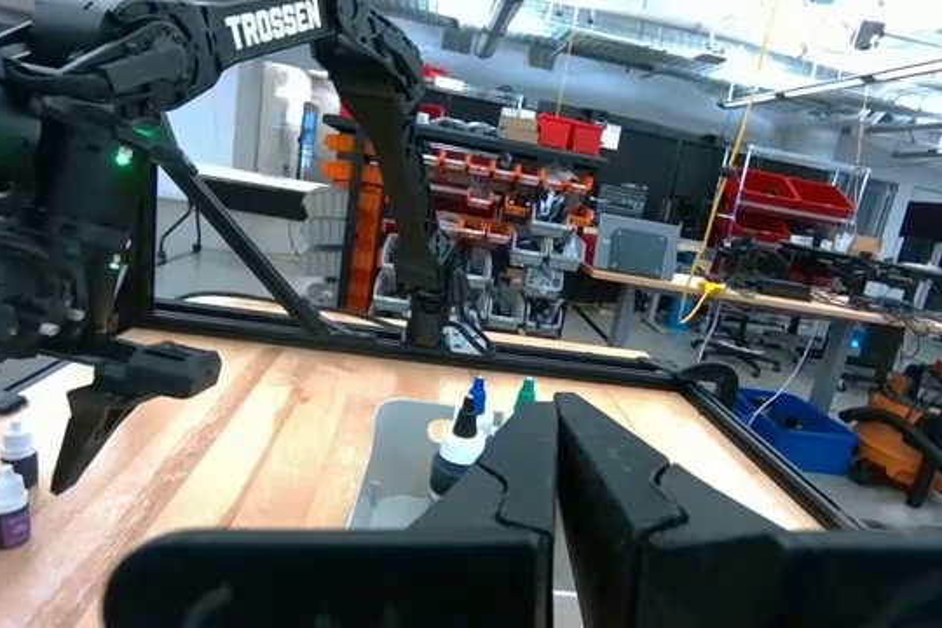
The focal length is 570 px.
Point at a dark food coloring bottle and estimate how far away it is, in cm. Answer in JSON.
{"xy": [9, 505], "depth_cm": 31.8}
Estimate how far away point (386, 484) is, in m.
0.426
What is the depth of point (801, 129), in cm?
509.4
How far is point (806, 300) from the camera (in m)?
2.558
